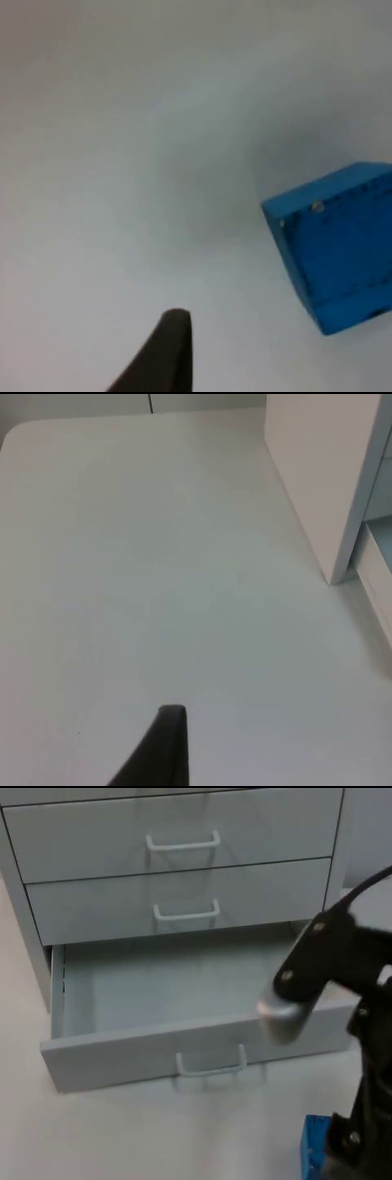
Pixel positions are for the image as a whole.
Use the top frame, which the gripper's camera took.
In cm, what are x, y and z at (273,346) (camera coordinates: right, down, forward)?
(3.6, 7.1, 23.3)

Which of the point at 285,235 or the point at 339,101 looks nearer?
the point at 285,235

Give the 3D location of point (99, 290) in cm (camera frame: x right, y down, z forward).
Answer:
(-4.4, 4.3, 22.8)

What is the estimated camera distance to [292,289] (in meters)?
0.231

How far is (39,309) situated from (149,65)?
120 mm

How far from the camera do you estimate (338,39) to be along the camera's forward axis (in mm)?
228

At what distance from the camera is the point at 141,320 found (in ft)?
0.753

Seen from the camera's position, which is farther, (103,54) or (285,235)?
(103,54)

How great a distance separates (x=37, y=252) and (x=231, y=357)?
0.101 meters

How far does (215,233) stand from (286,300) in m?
0.046

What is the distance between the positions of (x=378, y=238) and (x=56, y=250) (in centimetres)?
13.8

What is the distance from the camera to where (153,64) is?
0.225 metres

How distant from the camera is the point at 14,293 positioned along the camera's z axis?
0.743 feet

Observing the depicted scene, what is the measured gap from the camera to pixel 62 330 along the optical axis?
22.9 cm

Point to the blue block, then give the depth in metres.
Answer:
(355, 246), 0.179 metres

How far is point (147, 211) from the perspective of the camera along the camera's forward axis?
0.227 m

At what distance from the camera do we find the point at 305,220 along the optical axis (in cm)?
17.8
